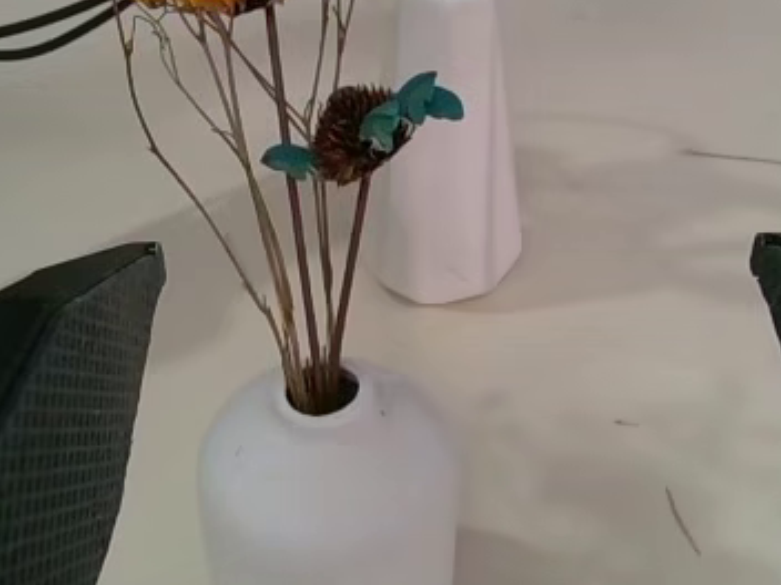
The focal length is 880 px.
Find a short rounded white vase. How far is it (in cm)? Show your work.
Pixel: (327, 512)
Edges: (207, 552), (456, 524)
Size in pixels = sqrt((456 - 207)^2 + (552 - 524)^2) = 251 px
Real size ≈ 6.6 cm
Distance = focal length * real size / size in pixels = 880 * 6.6 / 251 = 23.1 cm
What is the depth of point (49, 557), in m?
0.070
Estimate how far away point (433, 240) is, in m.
0.383
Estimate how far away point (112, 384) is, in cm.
8.6
